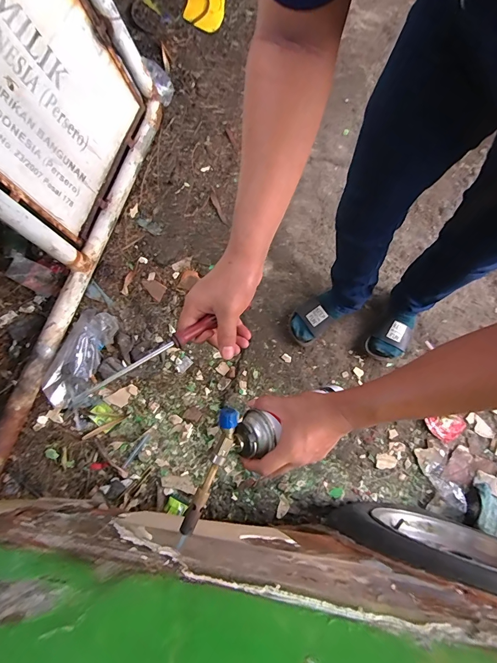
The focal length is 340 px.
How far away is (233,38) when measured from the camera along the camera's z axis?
1.30 meters

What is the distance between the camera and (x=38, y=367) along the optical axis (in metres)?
0.92

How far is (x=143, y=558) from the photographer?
37.3 cm

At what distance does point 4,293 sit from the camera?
100.9 centimetres

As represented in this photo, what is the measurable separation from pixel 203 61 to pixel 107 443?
1376 millimetres

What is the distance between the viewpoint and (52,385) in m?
0.95

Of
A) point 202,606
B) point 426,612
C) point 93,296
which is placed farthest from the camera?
point 93,296

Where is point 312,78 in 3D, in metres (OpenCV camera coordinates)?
(0.064, -0.252, 0.344)

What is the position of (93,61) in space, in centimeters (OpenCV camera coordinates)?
(-41.8, -72.8, 93.1)

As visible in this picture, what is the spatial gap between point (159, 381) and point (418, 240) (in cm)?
96.2

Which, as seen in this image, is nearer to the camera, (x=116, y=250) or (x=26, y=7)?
(x=26, y=7)

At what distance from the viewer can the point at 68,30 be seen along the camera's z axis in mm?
853

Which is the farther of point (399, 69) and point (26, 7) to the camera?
point (26, 7)

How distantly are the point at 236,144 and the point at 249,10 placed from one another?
0.60 m

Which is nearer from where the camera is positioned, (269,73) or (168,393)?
(269,73)

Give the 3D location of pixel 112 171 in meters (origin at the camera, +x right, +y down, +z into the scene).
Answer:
(-0.417, -0.491, 1.060)

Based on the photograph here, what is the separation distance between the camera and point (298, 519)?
976 millimetres

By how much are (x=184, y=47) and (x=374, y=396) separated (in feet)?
4.91

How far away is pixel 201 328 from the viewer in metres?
0.41

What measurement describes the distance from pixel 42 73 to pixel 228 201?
0.56 metres

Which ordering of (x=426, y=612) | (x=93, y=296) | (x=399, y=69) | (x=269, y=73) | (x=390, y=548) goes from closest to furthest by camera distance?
1. (x=269, y=73)
2. (x=426, y=612)
3. (x=399, y=69)
4. (x=390, y=548)
5. (x=93, y=296)

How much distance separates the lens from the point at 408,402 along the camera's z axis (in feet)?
1.18

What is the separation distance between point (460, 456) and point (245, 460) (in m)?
0.89
